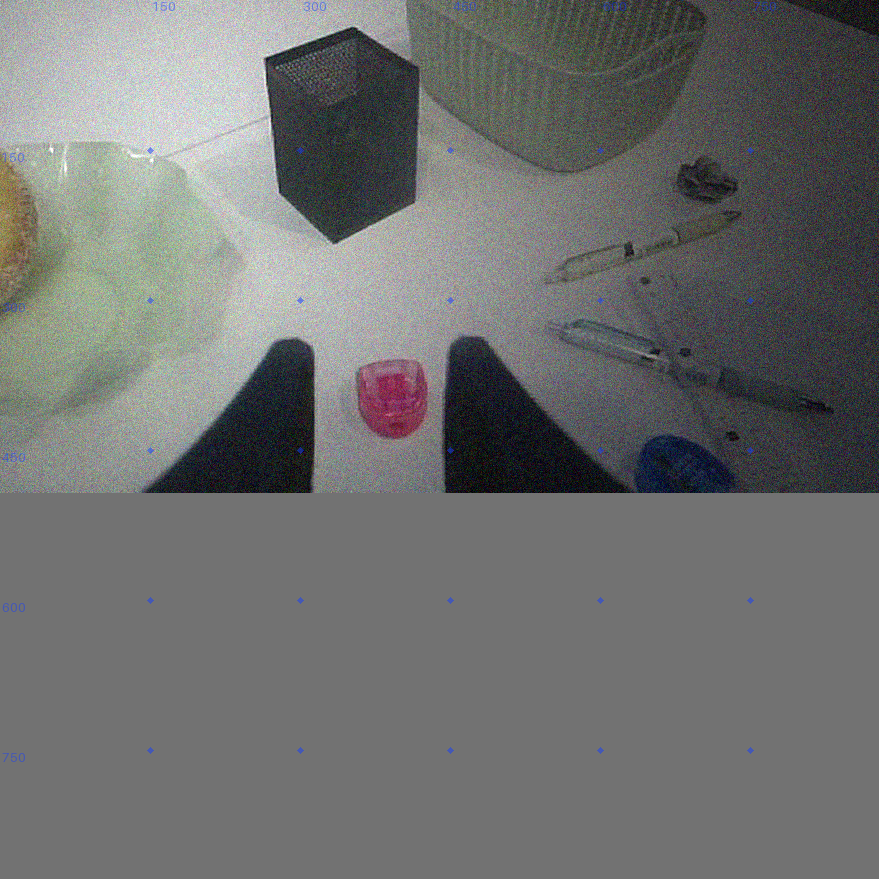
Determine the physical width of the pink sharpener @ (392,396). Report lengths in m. approximately 0.036 m
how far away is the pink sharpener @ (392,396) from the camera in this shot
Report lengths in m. approximately 0.409 m
